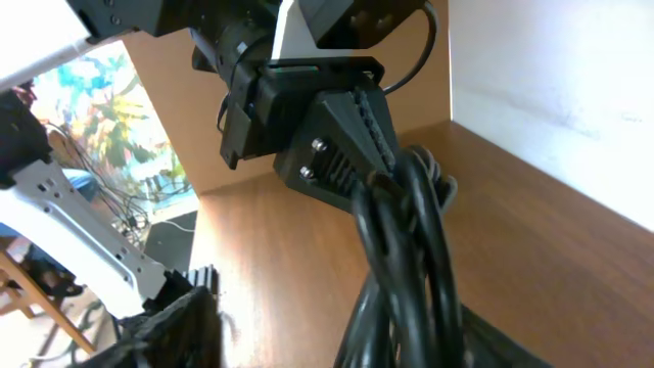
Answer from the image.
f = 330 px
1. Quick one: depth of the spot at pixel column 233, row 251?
The depth is 28.4in.
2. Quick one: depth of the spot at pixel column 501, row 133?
The depth is 33.2in.
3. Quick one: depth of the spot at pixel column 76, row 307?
The depth is 74.5in.
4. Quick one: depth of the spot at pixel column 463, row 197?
The depth is 28.4in.
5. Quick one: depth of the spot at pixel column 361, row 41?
The depth is 6.4in.
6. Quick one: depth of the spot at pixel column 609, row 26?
The depth is 20.6in.
